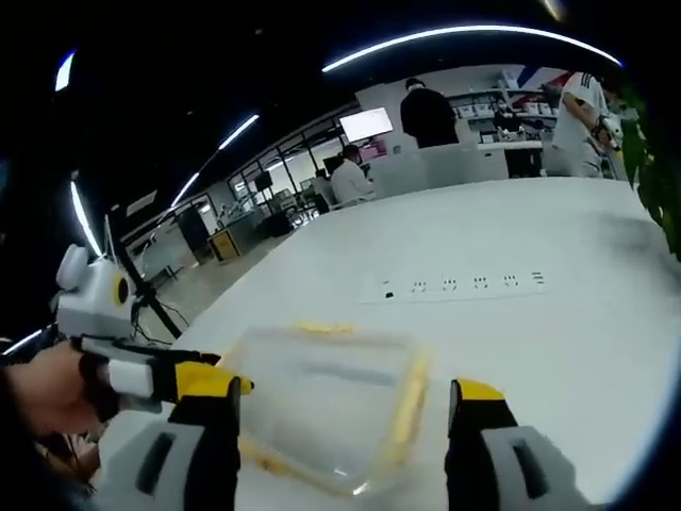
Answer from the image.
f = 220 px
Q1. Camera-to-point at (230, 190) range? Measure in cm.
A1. 558

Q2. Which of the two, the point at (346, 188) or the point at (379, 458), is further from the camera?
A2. point at (346, 188)

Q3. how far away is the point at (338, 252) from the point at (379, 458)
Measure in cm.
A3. 44

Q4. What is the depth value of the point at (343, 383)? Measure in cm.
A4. 21

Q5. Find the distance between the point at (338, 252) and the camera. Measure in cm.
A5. 52

